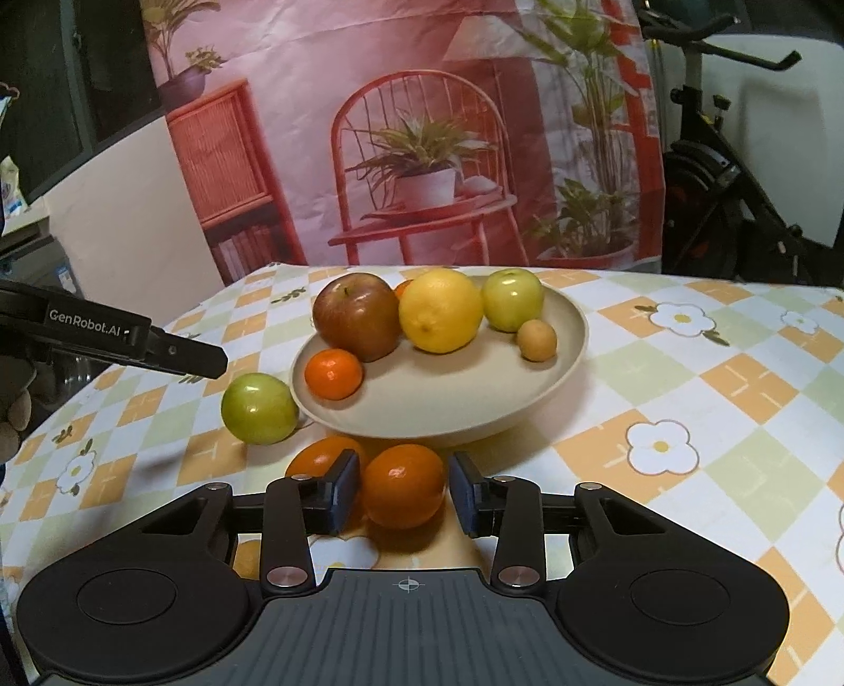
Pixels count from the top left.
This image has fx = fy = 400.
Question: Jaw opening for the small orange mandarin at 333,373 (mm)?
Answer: 39 millimeters

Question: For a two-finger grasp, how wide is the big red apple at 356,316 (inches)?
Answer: 2.3 inches

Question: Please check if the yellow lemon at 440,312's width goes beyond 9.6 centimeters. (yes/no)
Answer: no

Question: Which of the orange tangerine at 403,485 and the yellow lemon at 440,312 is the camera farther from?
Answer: the yellow lemon

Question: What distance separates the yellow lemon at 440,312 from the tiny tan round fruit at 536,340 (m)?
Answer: 0.062 meters

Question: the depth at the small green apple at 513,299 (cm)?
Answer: 25.7 centimeters

